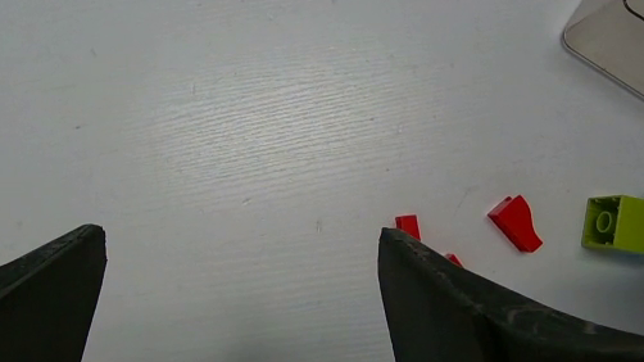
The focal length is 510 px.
Does the small yellow-green plastic brick lie on the left-hand or right-hand side of the gripper?
a. left b. right
b
Would the small yellow-green plastic brick remain out ahead of the end effector after it moves 0.1 m forward?
a. No b. Yes
a
